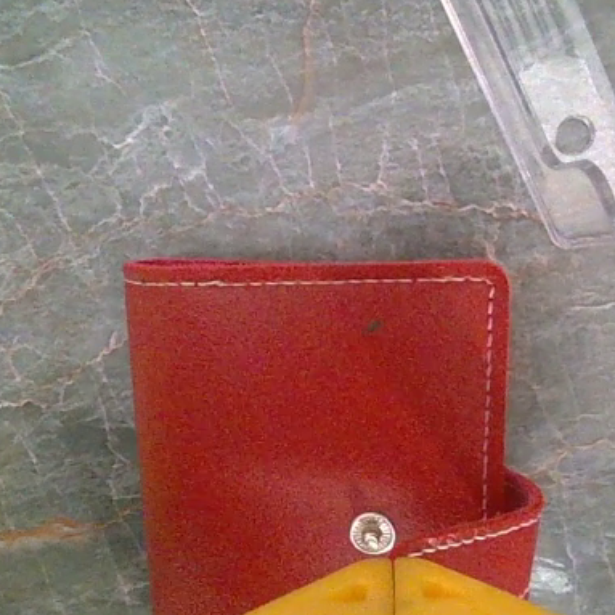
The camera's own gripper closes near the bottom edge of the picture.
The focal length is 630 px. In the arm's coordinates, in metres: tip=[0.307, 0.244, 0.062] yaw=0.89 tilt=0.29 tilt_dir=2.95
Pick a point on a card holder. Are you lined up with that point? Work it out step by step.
Card holder: at (307, 421)
Going straight down, the gripper lands at: (415, 508)
Gap right in the image ≈ -0.020 m
Gap up in the image ≈ 0.017 m
Image right, in the arm's axes = (cos(yaw), sin(yaw)) = (cos(0.89), sin(0.89)) = (0.629, 0.777)
Image up, in the arm's axes = (-sin(yaw), cos(yaw)) = (-0.777, 0.629)
Move = gap right · image right + gap up · image up = -0.020 · (0.629, 0.777) + 0.017 · (-0.777, 0.629) = (-0.026, -0.005) m
Target = tip + move = (0.307, 0.244) + (-0.026, -0.005) = (0.281, 0.239) m
Distance to move = √((-0.026)² + (-0.005)²) = 0.026 m
Lined up (within 0.02 m)? 0.026 ≥ 0.02, so no
